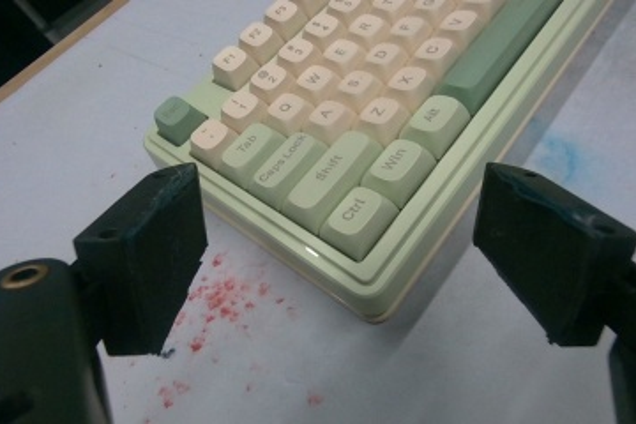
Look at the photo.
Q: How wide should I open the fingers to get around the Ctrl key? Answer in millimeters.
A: 22 millimetres
